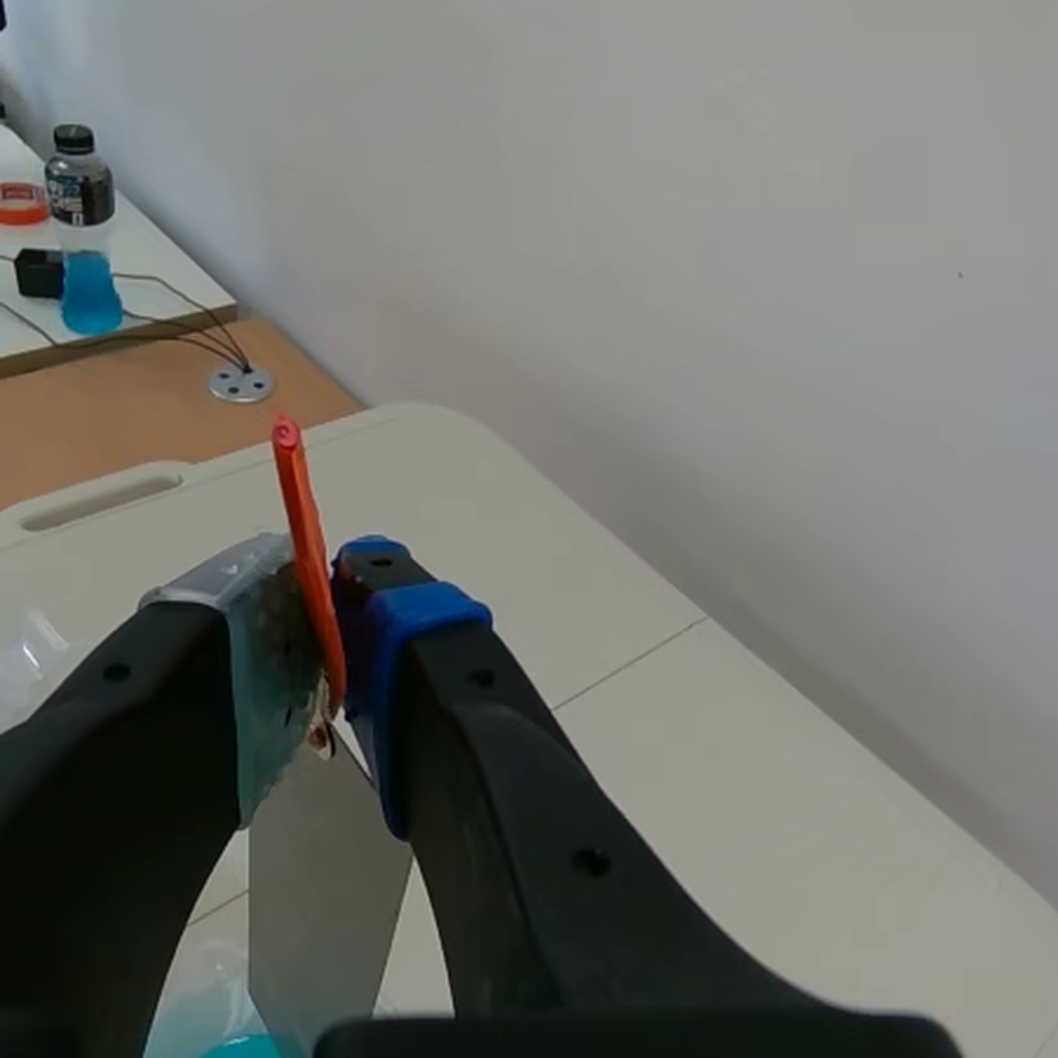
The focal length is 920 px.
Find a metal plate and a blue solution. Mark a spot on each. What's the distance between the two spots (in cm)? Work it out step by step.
Metal plate: at (238, 385), depth ≈ 104.6 cm
Blue solution: at (90, 299), depth ≈ 105.3 cm
Offset in the image plane ≈ 20.1 cm
Depth offset = 105.3 − 104.6 = 0.7 cm
Total distance = √(offset in the image plane² + depth offset²) = √(20.1² + 0.7²) = 20.1 cm
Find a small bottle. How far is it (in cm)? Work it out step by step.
Position in the image: (80, 181)
Edges: (71, 126), (98, 333)
Apparent size = √((98 − 71)² + (333 − 126)²) = 209 px
Actual size ≈ 22.5 cm
Distance from the camera = focal length × actual size ÷ apparent size = 920 × 22.5 ÷ 209 = 99.0 cm
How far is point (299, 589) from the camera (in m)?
0.120
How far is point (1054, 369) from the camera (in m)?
0.505
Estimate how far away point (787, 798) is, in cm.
48.5
